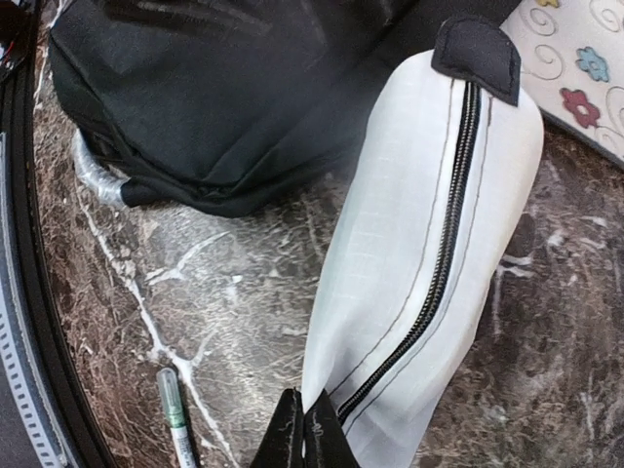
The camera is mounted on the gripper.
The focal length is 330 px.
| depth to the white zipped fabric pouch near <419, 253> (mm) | 89 |
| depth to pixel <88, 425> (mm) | 216 |
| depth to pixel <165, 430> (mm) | 84 |
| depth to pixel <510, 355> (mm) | 174 |
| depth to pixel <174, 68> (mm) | 164 |
